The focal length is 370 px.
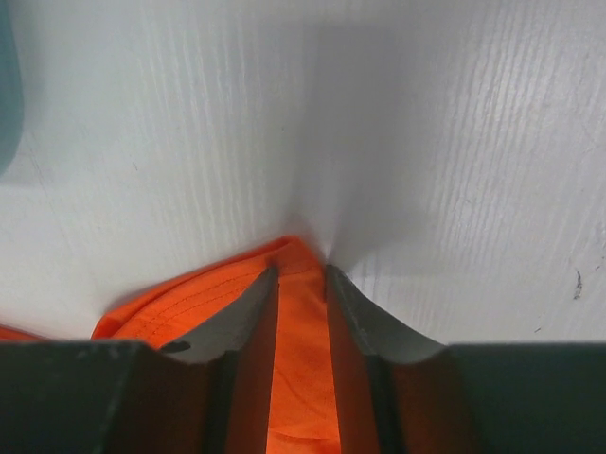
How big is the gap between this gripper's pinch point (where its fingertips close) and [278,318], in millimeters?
25

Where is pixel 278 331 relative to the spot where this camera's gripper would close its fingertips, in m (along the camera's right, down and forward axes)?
(-0.011, 0.028, 0.016)

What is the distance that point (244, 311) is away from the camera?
0.098m

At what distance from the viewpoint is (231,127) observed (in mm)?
129

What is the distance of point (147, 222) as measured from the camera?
162mm

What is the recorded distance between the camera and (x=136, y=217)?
0.162 meters

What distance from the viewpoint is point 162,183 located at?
14.9 centimetres

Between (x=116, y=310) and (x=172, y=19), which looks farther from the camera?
(x=116, y=310)

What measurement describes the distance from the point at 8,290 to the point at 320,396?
0.185 metres

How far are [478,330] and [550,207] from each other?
62 mm

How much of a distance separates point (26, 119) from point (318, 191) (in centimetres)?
12.0

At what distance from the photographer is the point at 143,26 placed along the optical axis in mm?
118

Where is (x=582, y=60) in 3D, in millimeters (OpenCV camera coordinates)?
(74, -46, 100)

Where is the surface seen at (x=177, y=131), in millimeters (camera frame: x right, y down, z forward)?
(-47, -36, 134)

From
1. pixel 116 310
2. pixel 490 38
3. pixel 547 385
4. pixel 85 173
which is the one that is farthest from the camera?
pixel 116 310

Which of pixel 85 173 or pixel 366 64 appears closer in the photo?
pixel 366 64

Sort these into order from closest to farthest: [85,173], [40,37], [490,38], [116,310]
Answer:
[490,38] < [40,37] < [85,173] < [116,310]

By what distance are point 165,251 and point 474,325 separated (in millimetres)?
140

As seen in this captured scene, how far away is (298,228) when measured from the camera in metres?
0.144

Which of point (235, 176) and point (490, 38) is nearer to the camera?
point (490, 38)

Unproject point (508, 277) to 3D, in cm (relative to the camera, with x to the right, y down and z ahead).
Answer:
(7.7, 1.8, 14.1)

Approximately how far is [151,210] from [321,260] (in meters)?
0.076

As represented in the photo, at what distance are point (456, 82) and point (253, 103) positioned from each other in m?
0.063

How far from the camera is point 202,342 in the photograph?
7.6 cm

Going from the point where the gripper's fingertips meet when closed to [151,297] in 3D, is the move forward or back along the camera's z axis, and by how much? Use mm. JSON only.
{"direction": "forward", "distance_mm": 30}

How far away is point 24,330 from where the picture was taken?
229 millimetres

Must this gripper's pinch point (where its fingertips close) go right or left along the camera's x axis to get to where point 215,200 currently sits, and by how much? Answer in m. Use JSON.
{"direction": "left", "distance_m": 0.035}
